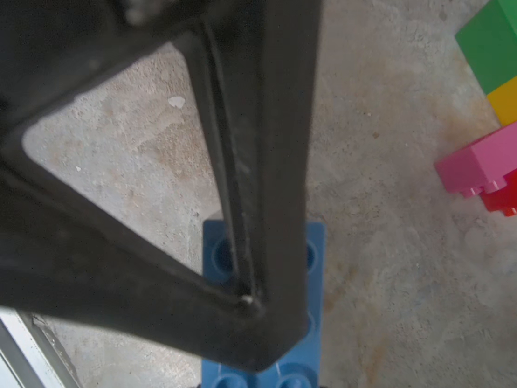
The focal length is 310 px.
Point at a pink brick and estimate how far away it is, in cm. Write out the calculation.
Location: (471, 171)
Opposite edges: (478, 139), (503, 186)
Apparent size = sqrt((503 - 478)^2 + (186 - 139)^2) = 53 px
Actual size ≈ 2.6 cm
Distance from the camera = focal length * actual size / apparent size = 310 * 2.6 / 53 = 15.2 cm
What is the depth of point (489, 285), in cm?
18.2
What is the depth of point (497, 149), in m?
0.155
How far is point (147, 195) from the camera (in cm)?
18.0
